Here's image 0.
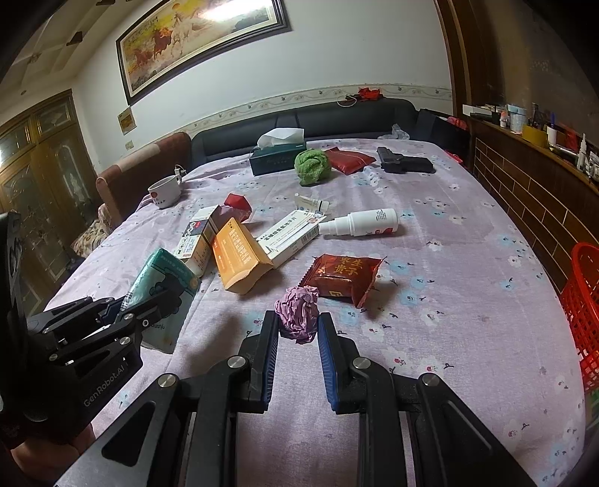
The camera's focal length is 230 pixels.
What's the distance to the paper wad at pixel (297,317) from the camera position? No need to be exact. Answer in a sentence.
The paper wad at pixel (297,317) is at a depth of 11 centimeters.
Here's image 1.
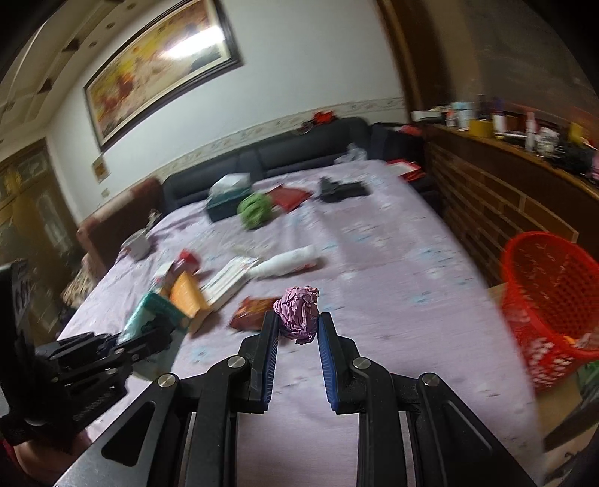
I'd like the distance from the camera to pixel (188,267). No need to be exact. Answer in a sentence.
Looking through the camera, pixel (188,267) is about 37 centimeters away.
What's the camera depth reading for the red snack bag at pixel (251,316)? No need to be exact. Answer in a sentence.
The distance between the lens and the red snack bag at pixel (251,316) is 24 centimeters.
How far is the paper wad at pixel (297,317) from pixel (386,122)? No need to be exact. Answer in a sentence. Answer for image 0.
A string stretched from the paper wad at pixel (297,317) to pixel (386,122) would measure 151 centimeters.
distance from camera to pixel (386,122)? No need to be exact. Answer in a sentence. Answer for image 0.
Pixel (386,122) has a depth from the camera of 119 centimeters.
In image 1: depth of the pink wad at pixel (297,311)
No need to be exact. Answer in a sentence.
The z-distance from the camera to the pink wad at pixel (297,311) is 11 centimeters.
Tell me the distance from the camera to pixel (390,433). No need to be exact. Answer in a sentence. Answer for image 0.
The distance between the camera and pixel (390,433) comes out to 5 centimeters.
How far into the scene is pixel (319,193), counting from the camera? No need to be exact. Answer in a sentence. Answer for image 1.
The distance from the camera to pixel (319,193) is 54 centimeters.
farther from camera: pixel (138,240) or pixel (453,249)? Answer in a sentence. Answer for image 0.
Seen from the camera, of pixel (138,240) and pixel (453,249) the further one is pixel (138,240).
